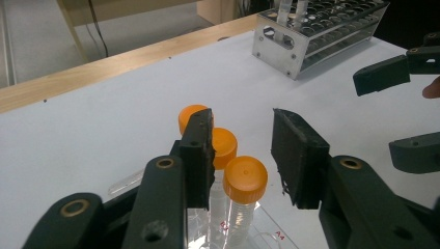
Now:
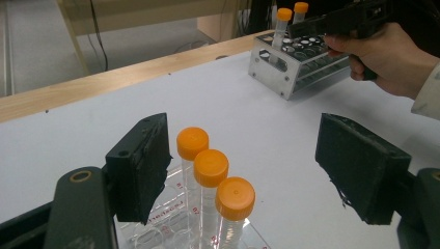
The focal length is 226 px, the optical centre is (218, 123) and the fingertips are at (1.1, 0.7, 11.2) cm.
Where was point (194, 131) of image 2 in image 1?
[196, 108]
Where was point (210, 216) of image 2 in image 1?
[218, 201]
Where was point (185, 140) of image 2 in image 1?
[186, 118]
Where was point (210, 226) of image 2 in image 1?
[218, 211]
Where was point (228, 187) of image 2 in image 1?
[237, 167]
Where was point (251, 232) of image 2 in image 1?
[263, 216]
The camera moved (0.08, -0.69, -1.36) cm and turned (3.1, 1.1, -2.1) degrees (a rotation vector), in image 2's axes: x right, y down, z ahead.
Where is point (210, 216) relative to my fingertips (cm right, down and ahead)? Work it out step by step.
Match in image 1: (218, 201)
Lens distortion: small
Without the rotation = (218, 201) rotated by (-3.1, -1.1, 2.1) degrees = (210, 215)
Parallax in y = 215 - 216 = -1 px, too small to triangulate
Depth by eye: about 15.9 cm
Right of the camera = (x - centre x) * depth / focal length = (210 - 218) * 15.9 / 226 = -0.6 cm
Down from the camera = (y - centre y) * depth / focal length = (216 - 123) * 15.9 / 226 = 6.5 cm
Offset = (right, down, depth) - fingertips = (-0.6, 6.5, 15.9) - (1.1, 0.7, 11.2) = (-1.7, 5.8, 4.7) cm
Would the fingertips close on that exact spot? no
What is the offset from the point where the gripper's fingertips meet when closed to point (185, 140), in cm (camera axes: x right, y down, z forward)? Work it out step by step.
Match in image 1: (186, 118)
Lens distortion: small
Without the rotation = (186, 118) rotated by (-3.1, -1.1, 2.1) degrees = (182, 129)
Parallax in y = 129 - 140 = -11 px
Pixels from centre = 129 - 123 = 6 px
Depth = (focal length * move down - pixels from centre * move ahead) / parallax = (226 * (-0.69) - 6 * (-1.36)) / (-11) = (-155.94 - (-8.16)) / (-11) = -147.78 / (-11) = 13.4 cm
Right of the camera = (x - centre x) * depth / focal length = (185 - 218) * 13.4 / 226 = -2.0 cm
Down from the camera = (y - centre y) * depth / focal length = (140 - 123) * 13.4 / 226 = 1.0 cm
Offset = (right, down, depth) - fingertips = (-2.0, 1.0, 13.4) - (1.1, 0.7, 11.2) = (-3.1, 0.3, 2.2) cm
Would the fingertips close on that exact spot? no
